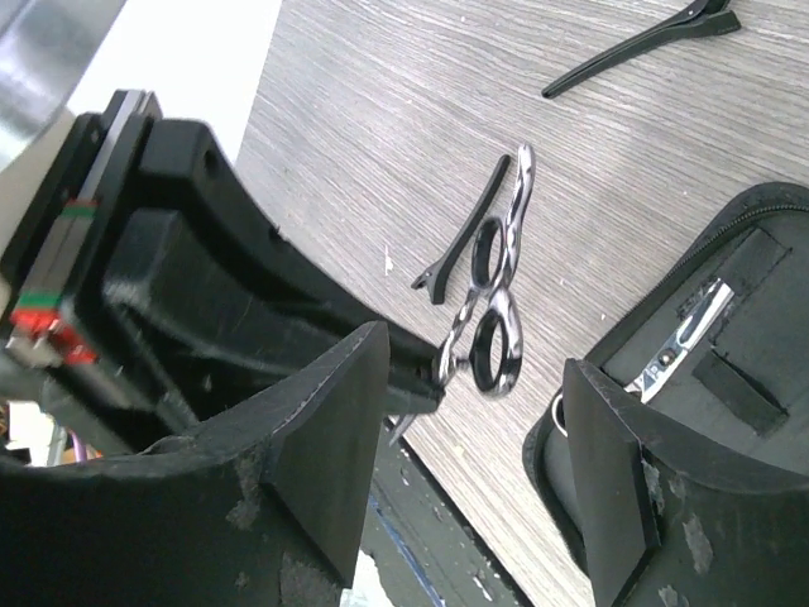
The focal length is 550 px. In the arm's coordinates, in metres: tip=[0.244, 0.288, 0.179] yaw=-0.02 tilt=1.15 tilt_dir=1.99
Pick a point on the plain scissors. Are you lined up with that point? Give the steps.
Plain scissors: pixel (499, 385)
Going straight down, the gripper lands at: (491, 366)
Error right in the image ≈ 0.001 m
Error up in the image ≈ -0.005 m
Image right, in the arm's axes = (cos(yaw), sin(yaw)) = (cos(-0.02), sin(-0.02)) = (1.000, -0.020)
Image up, in the arm's axes = (-sin(yaw), cos(yaw)) = (0.020, 1.000)
Move = error right × image right + error up × image up = 0.001 × (1.000, -0.020) + (-0.005) × (0.020, 1.000) = (0.001, -0.005) m
Target = tip + move = (0.244, 0.288) + (0.001, -0.005) = (0.245, 0.283) m
Distance to move = √(0.001² + (-0.005)²) = 0.005 m
Lined up (within 0.02 m)? 0.005 < 0.02, so yes
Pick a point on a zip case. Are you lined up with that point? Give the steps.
Zip case: pixel (767, 426)
Going straight down, the gripper lands at: (491, 366)
Error right in the image ≈ 0.032 m
Error up in the image ≈ -0.027 m
Image right, in the arm's axes = (cos(yaw), sin(yaw)) = (cos(-0.02), sin(-0.02)) = (1.000, -0.020)
Image up, in the arm's axes = (-sin(yaw), cos(yaw)) = (0.020, 1.000)
Move = error right × image right + error up × image up = 0.032 × (1.000, -0.020) + (-0.027) × (0.020, 1.000) = (0.031, -0.028) m
Target = tip + move = (0.244, 0.288) + (0.031, -0.028) = (0.275, 0.260) m
Distance to move = √(0.031² + (-0.028)²) = 0.042 m
Lined up (within 0.02 m)? 0.042 ≥ 0.02, so no
